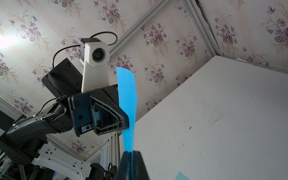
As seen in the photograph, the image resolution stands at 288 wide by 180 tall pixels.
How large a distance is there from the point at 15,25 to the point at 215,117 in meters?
0.91

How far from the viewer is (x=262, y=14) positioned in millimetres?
458

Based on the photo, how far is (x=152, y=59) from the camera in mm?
740

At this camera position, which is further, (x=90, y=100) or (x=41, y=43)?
(x=41, y=43)

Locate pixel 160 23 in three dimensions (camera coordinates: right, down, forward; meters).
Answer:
(0.085, -0.317, 0.676)

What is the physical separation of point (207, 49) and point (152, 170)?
0.65 metres

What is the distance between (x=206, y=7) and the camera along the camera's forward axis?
636 mm

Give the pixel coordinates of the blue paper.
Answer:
(127,92)

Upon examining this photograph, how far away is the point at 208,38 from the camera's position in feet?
2.40

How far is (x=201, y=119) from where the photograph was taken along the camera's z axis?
0.55 m

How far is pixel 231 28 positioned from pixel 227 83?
0.22 m

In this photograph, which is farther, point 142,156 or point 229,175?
point 142,156

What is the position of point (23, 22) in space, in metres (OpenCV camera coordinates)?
(-0.543, -0.281, 0.522)

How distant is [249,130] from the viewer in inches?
17.11

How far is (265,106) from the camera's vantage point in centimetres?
45.3

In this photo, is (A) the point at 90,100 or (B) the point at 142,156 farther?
(B) the point at 142,156

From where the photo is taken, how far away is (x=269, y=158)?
37.0 cm

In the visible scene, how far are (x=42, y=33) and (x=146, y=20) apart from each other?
0.49 meters

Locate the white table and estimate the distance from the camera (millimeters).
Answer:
(235, 119), 479 millimeters
